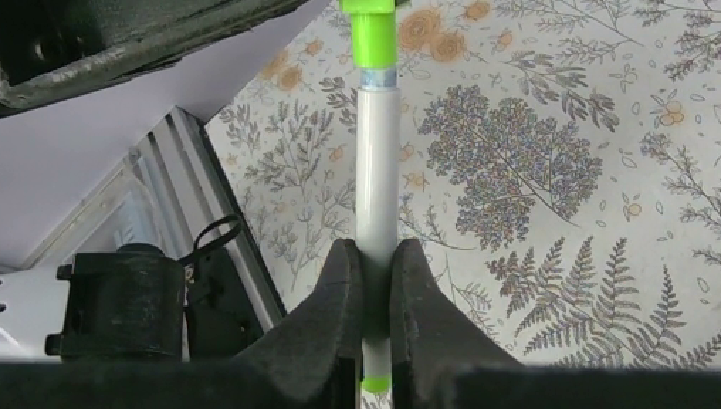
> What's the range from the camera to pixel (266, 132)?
0.587 meters
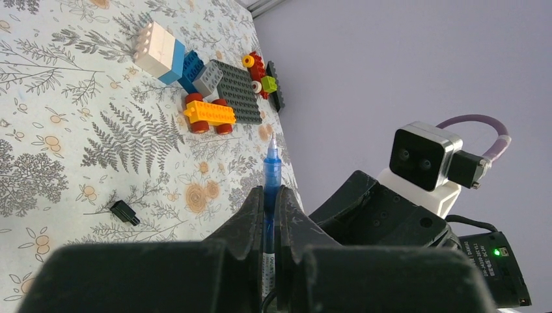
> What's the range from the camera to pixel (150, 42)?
0.384 meters
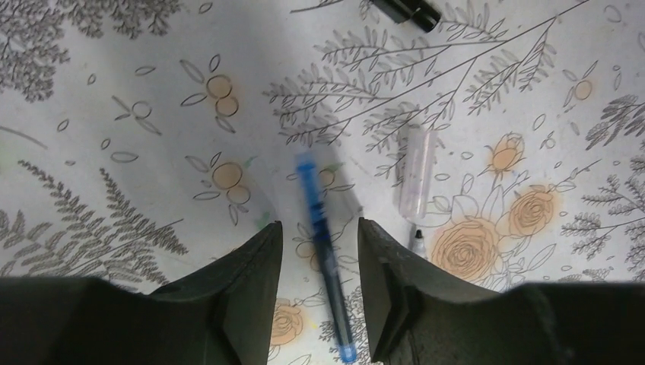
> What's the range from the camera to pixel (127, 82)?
0.124 meters
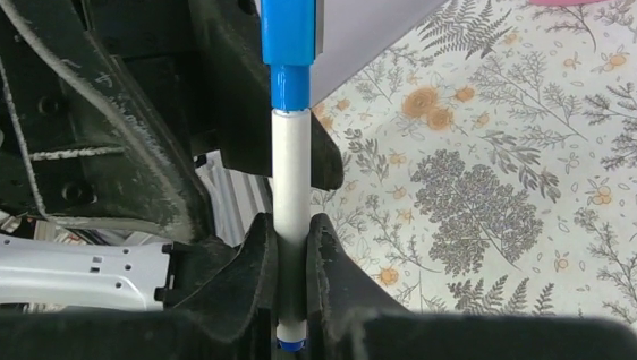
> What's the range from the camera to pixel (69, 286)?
0.440 meters
